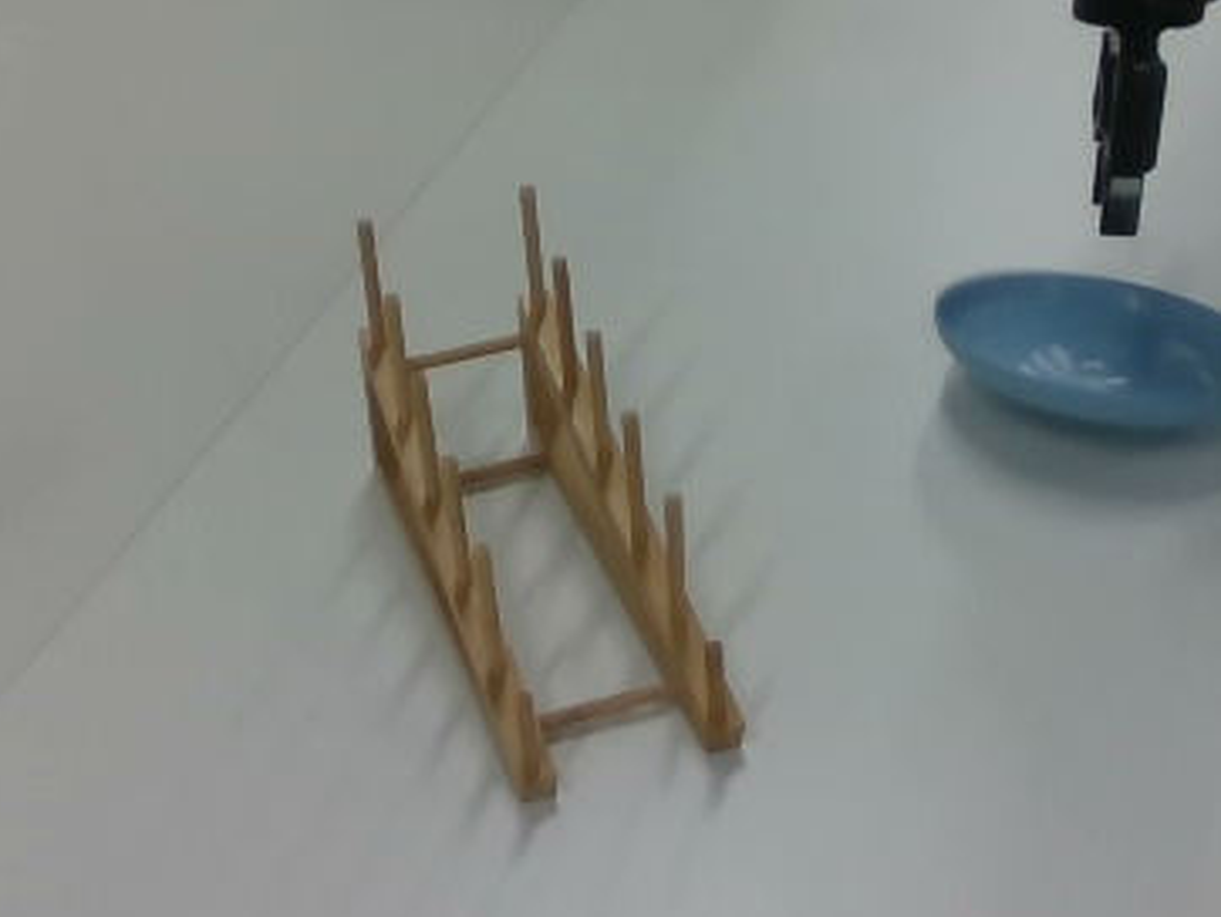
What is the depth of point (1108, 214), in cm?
121.2
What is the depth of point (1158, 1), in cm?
116.9
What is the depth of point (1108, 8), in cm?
118.1
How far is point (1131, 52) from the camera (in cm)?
118.1
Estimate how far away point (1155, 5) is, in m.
1.170
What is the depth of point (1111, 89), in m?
1.201
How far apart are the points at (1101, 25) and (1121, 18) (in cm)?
1.3
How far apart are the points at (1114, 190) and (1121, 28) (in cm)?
9.3
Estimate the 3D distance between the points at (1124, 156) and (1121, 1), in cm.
8.8
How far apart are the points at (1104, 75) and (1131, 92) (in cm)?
4.8
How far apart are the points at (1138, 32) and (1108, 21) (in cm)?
1.8
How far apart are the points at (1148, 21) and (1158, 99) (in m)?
0.049
